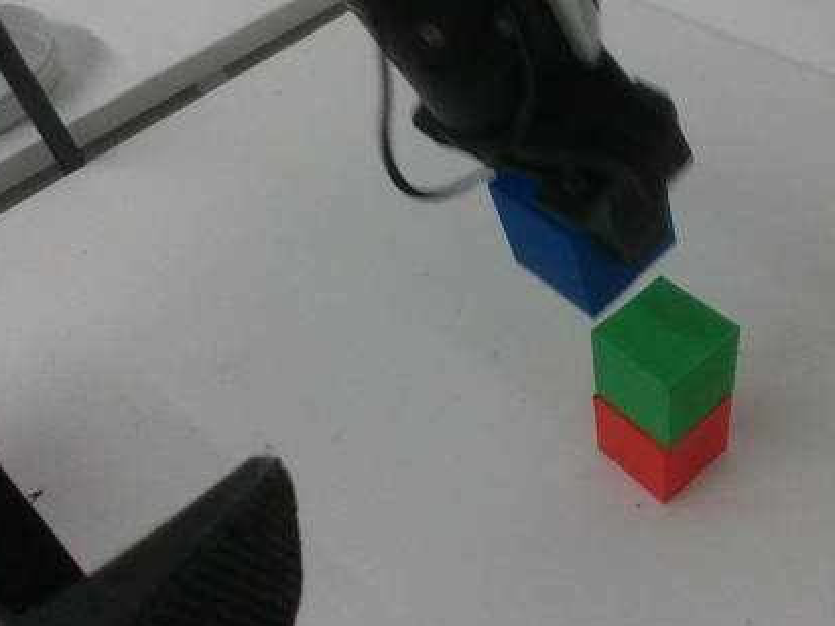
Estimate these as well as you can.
Relative to the camera, the green cube sits at a depth of 42.7 centimetres.
Lining my fingers up with the green cube takes a sideways move of 5.6 centimetres to the right.
